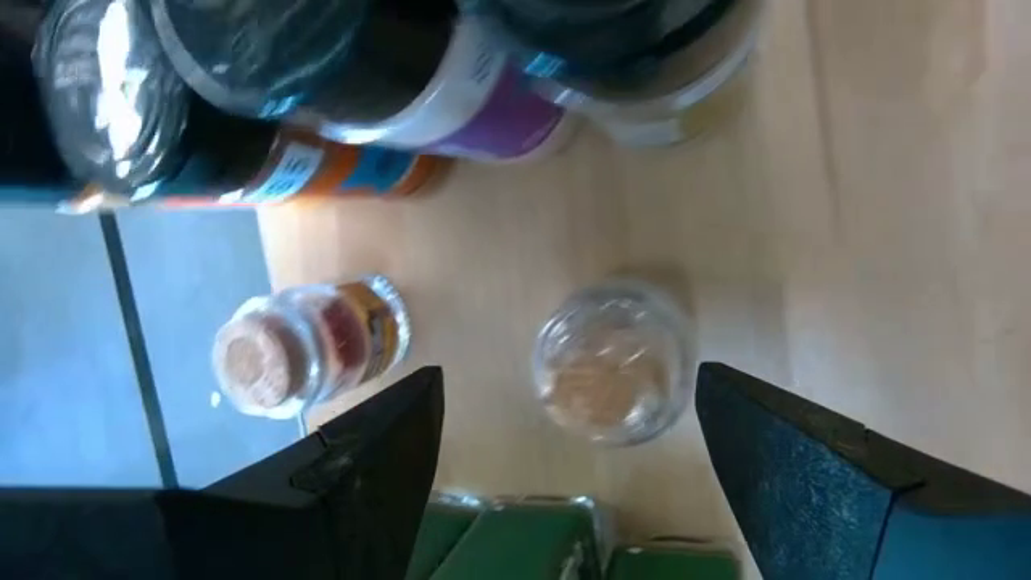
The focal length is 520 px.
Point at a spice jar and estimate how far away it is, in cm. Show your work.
Location: (310, 340)
Edges: (217, 372), (408, 322)
Apparent size = sqrt((408 - 217)^2 + (372 - 322)^2) = 197 px
True size: about 6.5 cm
Distance = focal length * true size / apparent size = 520 * 6.5 / 197 = 17.2 cm
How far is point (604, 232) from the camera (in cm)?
17.0
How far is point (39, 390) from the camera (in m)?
1.757
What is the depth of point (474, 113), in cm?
10.5
